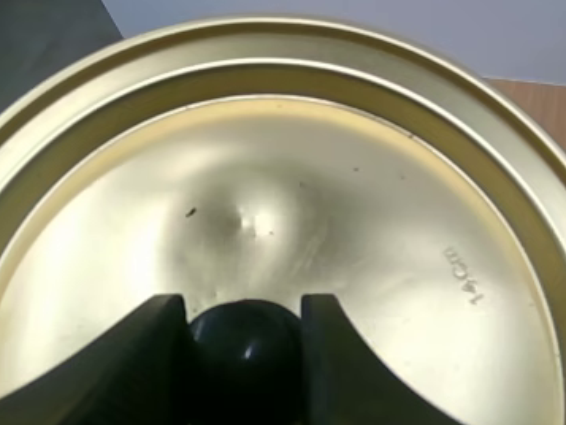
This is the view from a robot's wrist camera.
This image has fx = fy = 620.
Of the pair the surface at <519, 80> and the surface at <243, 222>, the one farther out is the surface at <519, 80>.
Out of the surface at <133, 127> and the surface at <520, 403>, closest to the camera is the surface at <520, 403>.
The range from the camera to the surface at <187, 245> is 15 cm.
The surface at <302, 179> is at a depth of 15 cm.
